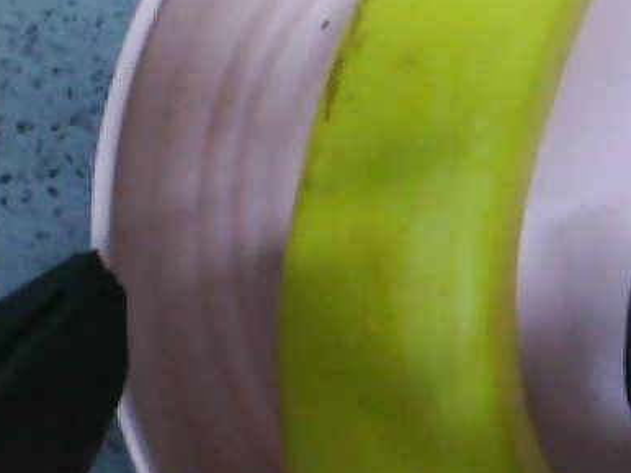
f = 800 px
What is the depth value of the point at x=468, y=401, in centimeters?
11.7 cm
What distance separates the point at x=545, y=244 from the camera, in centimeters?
15.9 cm
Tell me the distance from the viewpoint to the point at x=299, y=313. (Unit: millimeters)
124 mm
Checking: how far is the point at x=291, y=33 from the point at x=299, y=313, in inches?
2.5 in
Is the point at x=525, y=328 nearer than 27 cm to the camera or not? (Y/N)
Y
